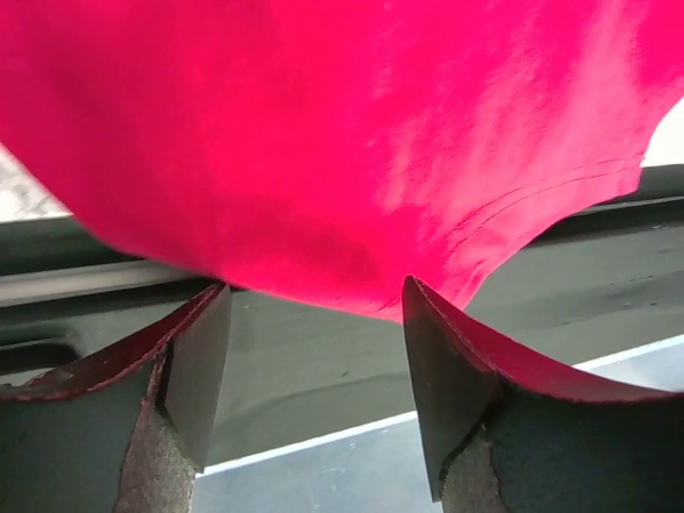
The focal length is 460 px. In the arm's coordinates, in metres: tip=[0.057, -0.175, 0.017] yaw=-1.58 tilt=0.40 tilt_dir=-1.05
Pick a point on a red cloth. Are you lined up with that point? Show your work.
Red cloth: pixel (315, 129)
Where the gripper would land: (304, 276)
Gap right in the picture ≈ 0.005 m
Gap up in the picture ≈ 0.052 m
Picture right, in the arm's axes = (cos(yaw), sin(yaw)) = (cos(-1.58), sin(-1.58)) = (-0.009, -1.000)
Picture up, in the arm's axes = (-sin(yaw), cos(yaw)) = (1.000, -0.009)
Move = gap right * picture right + gap up * picture up = 0.005 * (-0.009, -1.000) + 0.052 * (1.000, -0.009) = (0.052, -0.005) m
Goal = tip + move = (0.057, -0.175) + (0.052, -0.005) = (0.109, -0.180) m
Distance to move = sqrt(0.052^2 + (-0.005)^2) = 0.052 m
Lined up (within 0.02 m)? 0.052 >= 0.02, so no
